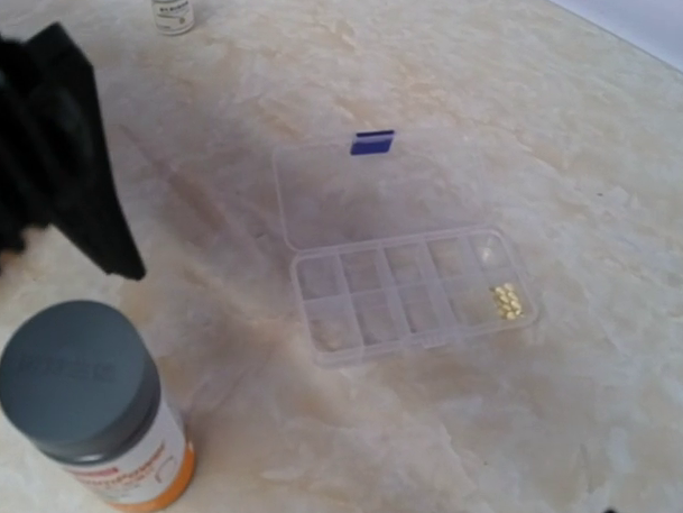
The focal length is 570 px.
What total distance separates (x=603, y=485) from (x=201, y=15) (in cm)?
46.9

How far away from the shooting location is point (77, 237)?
0.628 feet

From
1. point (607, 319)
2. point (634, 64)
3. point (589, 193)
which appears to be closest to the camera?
point (607, 319)

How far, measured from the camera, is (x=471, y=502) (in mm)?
257

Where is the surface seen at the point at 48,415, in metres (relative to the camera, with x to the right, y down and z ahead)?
(-0.090, 0.049, 0.161)

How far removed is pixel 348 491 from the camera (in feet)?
0.84

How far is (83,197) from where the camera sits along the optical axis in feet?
0.56

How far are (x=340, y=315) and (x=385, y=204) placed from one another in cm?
8.6

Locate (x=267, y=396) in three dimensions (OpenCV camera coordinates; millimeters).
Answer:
(-37, 71, 282)

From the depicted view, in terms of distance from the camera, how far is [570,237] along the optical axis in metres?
0.35

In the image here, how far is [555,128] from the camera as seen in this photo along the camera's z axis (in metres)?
0.41

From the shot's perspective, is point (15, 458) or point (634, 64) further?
point (634, 64)

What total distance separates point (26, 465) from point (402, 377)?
19.5 cm

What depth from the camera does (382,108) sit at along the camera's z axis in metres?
0.41

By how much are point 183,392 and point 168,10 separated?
317mm

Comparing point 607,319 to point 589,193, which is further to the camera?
point 589,193

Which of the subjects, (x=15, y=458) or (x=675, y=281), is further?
(x=675, y=281)

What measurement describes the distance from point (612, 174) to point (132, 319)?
1.106 ft

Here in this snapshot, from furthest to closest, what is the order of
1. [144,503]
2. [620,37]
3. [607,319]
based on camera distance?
[620,37] > [607,319] > [144,503]

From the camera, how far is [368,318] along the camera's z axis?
312 mm

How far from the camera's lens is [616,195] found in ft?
1.25

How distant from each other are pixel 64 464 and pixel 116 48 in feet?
1.24

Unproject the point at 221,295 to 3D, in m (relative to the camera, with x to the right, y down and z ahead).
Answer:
(-0.067, 0.022, 0.314)
